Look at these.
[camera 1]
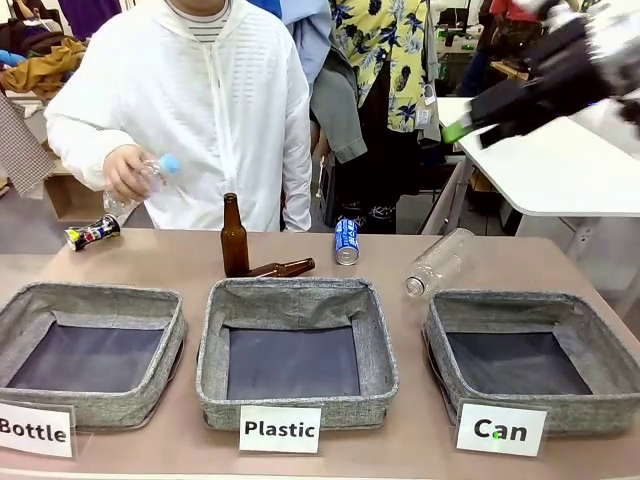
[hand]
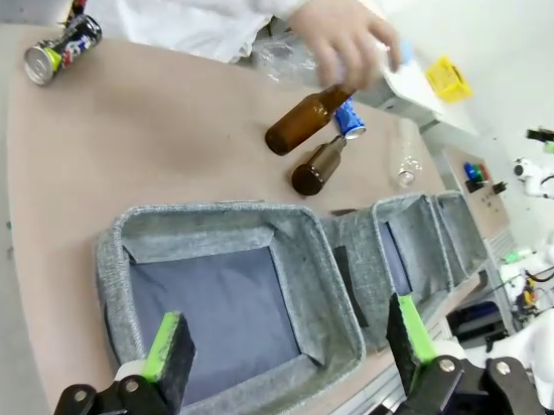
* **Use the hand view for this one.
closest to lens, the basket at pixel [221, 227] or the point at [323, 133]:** the basket at pixel [221, 227]
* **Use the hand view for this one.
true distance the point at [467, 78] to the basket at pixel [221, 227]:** 10.5 ft
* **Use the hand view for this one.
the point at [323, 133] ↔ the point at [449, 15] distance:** 6.6 ft
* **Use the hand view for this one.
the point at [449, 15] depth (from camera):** 6.7 ft
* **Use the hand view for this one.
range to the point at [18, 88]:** 1.1 ft
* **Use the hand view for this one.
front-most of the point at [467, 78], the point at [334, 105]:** the point at [334, 105]
